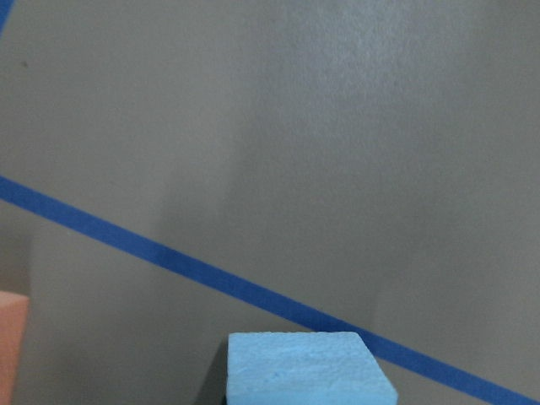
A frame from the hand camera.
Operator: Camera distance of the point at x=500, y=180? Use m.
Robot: 0.196 metres.
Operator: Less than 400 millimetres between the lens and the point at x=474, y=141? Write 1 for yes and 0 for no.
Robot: 1
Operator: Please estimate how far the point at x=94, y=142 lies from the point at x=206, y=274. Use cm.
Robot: 8.5 centimetres.
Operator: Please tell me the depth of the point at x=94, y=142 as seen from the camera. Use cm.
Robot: 19.0 centimetres.
